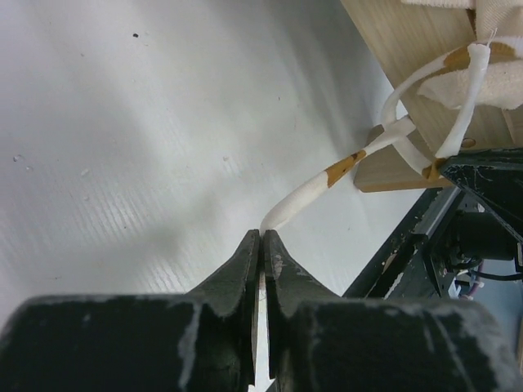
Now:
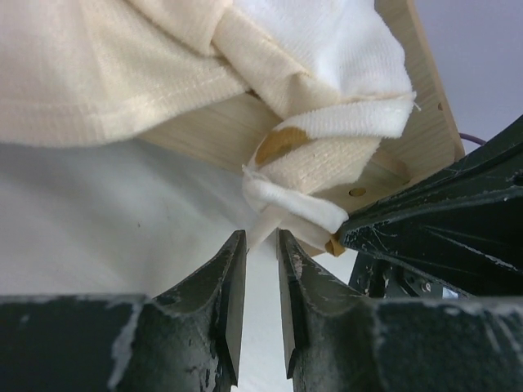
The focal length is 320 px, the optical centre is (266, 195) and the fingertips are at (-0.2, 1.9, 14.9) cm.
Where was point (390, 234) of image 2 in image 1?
[486, 178]
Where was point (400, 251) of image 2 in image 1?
[486, 193]
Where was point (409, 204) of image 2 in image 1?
[519, 160]
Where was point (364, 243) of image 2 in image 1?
[461, 178]
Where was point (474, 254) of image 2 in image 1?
out of view
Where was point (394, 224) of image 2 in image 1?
[496, 172]
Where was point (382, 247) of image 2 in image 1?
[473, 186]
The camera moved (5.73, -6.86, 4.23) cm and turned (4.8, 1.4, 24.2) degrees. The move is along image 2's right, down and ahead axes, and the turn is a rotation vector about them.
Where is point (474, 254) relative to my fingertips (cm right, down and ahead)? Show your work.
Match in image 1: out of view, so can't triangulate
Estimated depth ~ 13.9 cm
Right of the camera ~ 9.2 cm
Down from the camera ~ 2.6 cm
Offset = (right, down, depth) - fingertips = (9.2, 2.6, 13.9) - (-0.2, 1.9, 14.9) = (9.4, 0.7, -1.0) cm
Between the fingers? no
